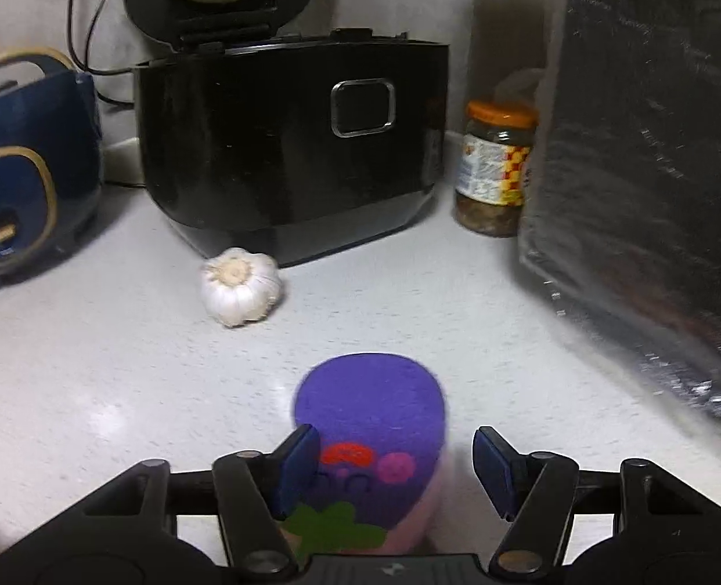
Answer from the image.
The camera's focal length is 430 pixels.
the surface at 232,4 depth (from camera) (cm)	42
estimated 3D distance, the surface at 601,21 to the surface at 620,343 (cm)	18
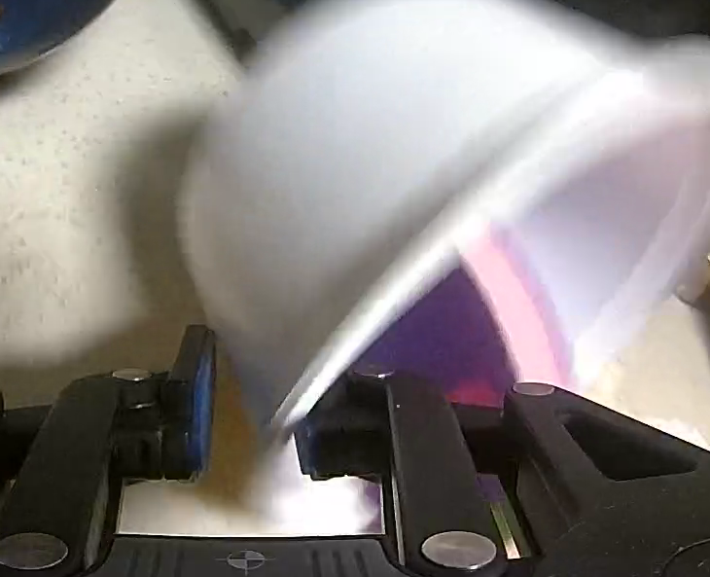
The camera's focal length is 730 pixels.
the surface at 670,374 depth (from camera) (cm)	38
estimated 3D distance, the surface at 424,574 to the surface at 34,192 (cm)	19
